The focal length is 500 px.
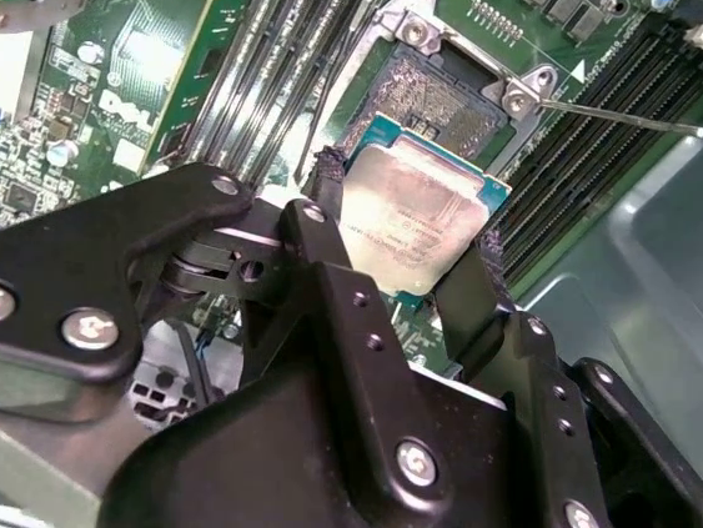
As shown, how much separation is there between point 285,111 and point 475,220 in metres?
0.091

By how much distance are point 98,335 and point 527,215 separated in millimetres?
188

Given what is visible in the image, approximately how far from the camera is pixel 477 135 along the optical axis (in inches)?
7.64

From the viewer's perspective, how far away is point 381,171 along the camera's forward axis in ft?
0.445

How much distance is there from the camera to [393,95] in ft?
0.611

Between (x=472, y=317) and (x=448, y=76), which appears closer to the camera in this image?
(x=472, y=317)

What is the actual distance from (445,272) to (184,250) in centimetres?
8.4

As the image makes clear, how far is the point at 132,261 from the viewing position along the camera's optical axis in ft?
0.254

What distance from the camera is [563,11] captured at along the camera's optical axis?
0.163m

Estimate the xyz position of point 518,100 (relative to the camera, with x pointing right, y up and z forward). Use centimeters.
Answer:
(6.3, 6.1, 18.3)

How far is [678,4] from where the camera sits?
6.45 inches

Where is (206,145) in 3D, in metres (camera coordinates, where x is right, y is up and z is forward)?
(-0.058, 0.047, 0.198)

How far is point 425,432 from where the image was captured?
6.7cm

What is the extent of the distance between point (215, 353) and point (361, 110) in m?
0.170

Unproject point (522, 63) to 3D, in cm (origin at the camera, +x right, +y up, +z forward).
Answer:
(6.3, 7.4, 17.9)

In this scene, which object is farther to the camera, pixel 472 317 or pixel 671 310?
pixel 671 310

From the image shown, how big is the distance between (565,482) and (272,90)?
162 millimetres

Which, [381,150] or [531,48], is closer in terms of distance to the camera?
[381,150]

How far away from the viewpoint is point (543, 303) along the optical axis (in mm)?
227

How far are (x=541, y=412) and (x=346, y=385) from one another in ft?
0.125

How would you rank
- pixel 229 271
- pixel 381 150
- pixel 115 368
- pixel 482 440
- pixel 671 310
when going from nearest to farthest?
pixel 115 368, pixel 482 440, pixel 229 271, pixel 381 150, pixel 671 310

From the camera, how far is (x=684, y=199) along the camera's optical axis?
0.186 metres

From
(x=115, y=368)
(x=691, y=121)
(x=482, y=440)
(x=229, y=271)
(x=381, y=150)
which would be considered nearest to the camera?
(x=115, y=368)
